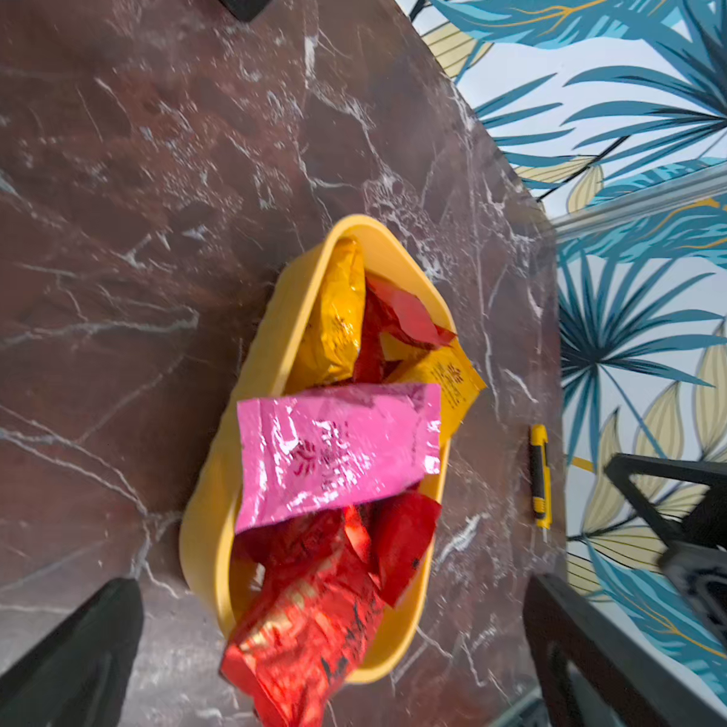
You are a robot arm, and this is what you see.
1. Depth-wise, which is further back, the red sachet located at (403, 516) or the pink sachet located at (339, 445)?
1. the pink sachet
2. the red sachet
2.
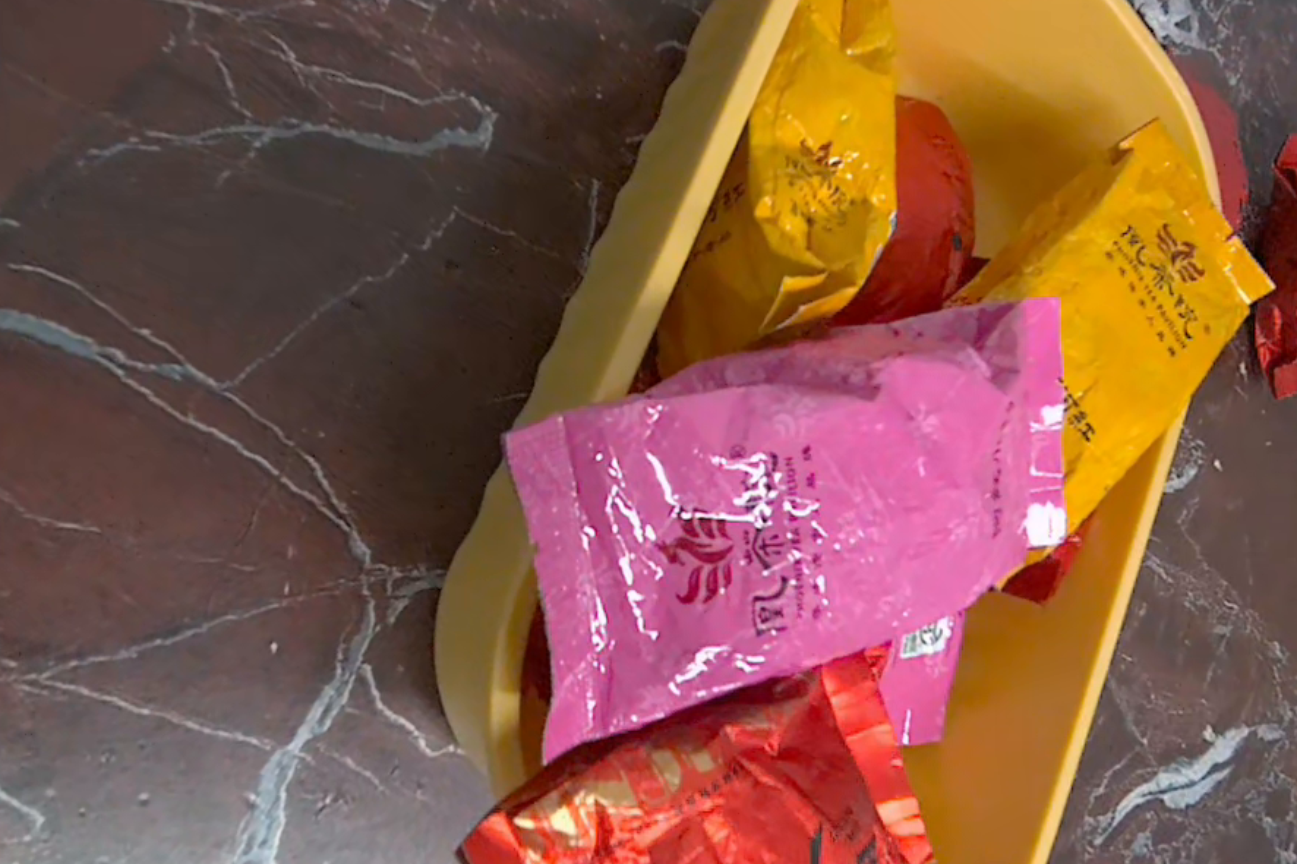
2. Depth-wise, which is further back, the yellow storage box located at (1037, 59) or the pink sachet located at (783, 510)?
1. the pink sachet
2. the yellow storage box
2.
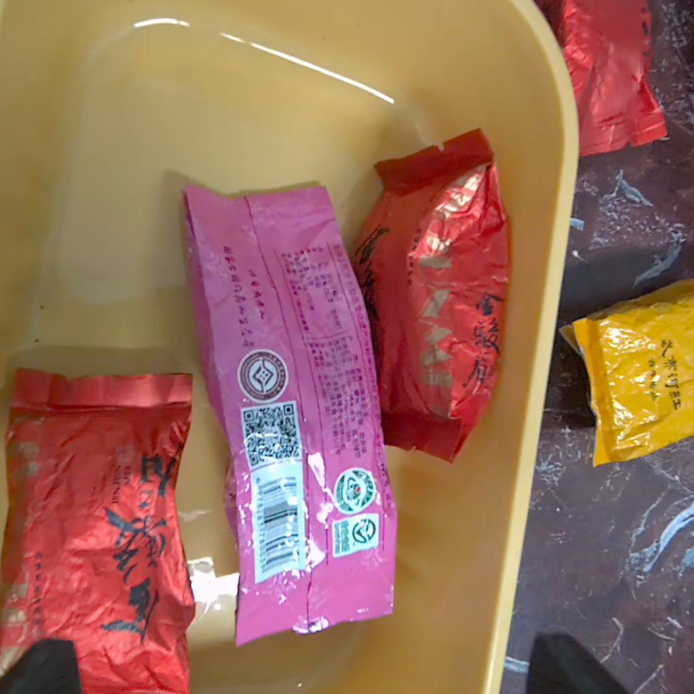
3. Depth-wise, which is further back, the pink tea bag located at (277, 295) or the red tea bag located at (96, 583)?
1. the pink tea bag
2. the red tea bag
1.
